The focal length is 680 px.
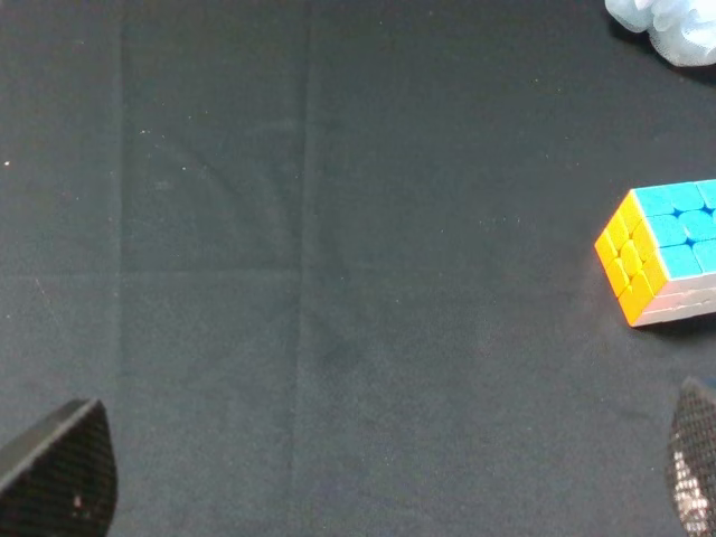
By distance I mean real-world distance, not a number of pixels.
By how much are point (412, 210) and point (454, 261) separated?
1.70 inches

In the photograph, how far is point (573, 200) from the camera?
0.43 metres

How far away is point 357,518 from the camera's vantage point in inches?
13.04

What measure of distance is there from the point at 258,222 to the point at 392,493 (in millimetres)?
177

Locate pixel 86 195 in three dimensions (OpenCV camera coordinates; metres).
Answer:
(-0.166, -0.043, 0.421)

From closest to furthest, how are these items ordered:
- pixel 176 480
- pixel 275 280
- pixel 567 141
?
pixel 176 480, pixel 275 280, pixel 567 141

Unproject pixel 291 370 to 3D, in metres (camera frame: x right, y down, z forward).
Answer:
(-0.035, 0.057, 0.368)

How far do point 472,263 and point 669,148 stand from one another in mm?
166

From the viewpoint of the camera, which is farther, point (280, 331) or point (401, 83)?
point (401, 83)

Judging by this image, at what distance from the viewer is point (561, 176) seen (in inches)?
17.37

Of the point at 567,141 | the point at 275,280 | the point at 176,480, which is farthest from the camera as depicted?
the point at 567,141

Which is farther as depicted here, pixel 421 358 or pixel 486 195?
pixel 486 195

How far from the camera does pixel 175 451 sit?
1.129ft

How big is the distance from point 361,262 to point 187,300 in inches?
4.05

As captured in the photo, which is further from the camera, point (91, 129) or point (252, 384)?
point (91, 129)

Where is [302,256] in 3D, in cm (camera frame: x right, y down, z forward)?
(-3.2, -0.5, 40.4)

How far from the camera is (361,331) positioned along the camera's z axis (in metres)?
0.38

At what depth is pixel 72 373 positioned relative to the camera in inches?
14.29

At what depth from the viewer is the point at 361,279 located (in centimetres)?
39.8

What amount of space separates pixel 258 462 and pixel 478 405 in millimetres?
118

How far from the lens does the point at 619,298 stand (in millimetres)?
395

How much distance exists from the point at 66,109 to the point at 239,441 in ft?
0.84

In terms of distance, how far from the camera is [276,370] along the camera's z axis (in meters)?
0.37
